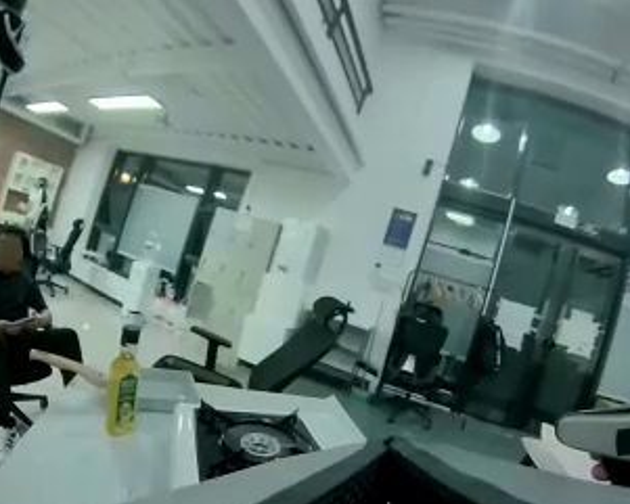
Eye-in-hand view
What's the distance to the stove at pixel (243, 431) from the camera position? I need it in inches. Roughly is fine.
20 in
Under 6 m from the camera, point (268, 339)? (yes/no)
yes
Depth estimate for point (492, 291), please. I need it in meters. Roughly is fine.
3.29 m
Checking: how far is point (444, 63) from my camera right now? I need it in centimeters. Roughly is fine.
384 cm
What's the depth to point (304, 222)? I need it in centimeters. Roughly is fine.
361 cm
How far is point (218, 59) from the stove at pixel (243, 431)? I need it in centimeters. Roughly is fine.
268 cm
